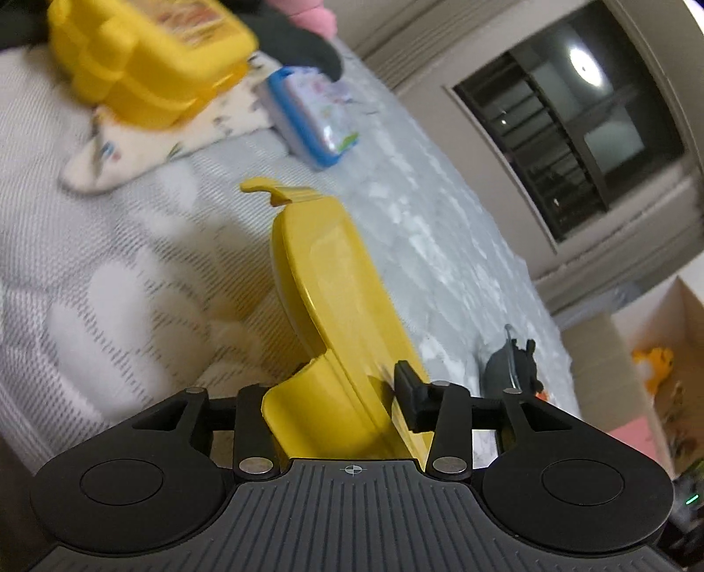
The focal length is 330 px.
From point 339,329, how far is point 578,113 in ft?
8.275

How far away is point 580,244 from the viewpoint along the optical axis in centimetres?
199.7

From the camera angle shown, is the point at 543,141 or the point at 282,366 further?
the point at 543,141

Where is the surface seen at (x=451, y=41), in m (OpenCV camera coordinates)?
(0.606, -1.529, 1.523)

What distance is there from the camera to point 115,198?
0.123 meters

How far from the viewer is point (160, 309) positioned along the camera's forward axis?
12.5cm

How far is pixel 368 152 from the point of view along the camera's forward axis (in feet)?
1.518

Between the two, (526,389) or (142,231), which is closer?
(142,231)

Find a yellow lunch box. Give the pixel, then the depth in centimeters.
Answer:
(145, 62), 11.5 centimeters

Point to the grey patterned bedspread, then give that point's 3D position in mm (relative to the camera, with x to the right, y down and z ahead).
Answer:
(132, 273), at (-95, -7, 120)

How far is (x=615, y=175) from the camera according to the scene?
1.751 meters

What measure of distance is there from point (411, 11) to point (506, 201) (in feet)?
4.705

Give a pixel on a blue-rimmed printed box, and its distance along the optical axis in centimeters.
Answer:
(313, 115), 27.3 centimeters

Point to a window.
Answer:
(572, 123)

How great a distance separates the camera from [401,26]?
5.075 feet

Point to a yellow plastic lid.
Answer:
(326, 282)

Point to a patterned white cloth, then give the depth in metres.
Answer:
(145, 145), 0.139 metres

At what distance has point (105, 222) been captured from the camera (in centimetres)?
11.5

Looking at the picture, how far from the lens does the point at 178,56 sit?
125mm

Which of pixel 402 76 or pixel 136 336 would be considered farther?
pixel 402 76

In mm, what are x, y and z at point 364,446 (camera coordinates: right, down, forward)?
(4, 48, 94)

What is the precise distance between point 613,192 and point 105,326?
2.760 m

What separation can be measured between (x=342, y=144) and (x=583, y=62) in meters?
2.418
